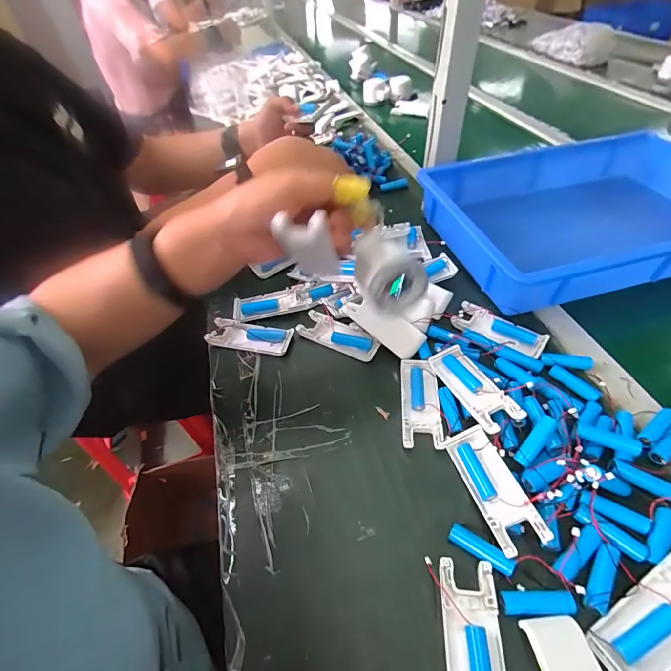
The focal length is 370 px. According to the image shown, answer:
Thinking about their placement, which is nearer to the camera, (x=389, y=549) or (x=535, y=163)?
(x=389, y=549)

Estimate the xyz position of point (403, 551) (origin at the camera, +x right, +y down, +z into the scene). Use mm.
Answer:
(56, 179, 306)

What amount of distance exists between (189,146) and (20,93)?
0.247 metres

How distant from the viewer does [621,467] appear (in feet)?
1.077

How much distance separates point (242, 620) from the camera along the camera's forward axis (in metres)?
0.282

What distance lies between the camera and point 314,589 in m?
0.294

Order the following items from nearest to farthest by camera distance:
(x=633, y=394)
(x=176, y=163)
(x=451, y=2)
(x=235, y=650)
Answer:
1. (x=235, y=650)
2. (x=633, y=394)
3. (x=451, y=2)
4. (x=176, y=163)

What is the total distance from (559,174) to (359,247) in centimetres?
50.2

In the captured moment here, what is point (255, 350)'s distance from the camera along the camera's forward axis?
1.486ft

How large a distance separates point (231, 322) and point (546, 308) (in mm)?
401

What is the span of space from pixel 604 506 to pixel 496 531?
0.318 feet

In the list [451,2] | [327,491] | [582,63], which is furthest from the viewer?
[582,63]

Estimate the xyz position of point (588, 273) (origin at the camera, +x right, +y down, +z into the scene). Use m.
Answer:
(0.281, -0.069, 0.410)

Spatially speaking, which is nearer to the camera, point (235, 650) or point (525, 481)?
point (235, 650)

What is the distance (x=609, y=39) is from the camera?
3.439 ft

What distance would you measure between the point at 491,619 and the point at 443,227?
483 mm

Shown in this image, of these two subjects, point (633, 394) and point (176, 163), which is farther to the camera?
point (176, 163)

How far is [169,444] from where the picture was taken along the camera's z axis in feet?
3.887

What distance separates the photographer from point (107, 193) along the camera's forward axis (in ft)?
1.630

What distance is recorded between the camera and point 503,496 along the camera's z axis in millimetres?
314

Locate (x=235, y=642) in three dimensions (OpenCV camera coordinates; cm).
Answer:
(-7.4, 22.8, 27.4)

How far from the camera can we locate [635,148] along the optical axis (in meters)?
0.620

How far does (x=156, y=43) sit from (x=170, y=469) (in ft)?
4.368
